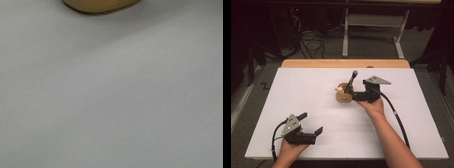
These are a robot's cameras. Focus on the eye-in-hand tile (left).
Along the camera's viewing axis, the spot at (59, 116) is 19.1 cm out.
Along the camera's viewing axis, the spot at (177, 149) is 18.1 cm out.
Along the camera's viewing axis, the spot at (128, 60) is 23.3 cm out.
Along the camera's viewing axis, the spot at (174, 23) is 27.4 cm out.
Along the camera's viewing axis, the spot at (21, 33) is 24.7 cm out.
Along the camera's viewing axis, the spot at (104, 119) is 19.2 cm out.
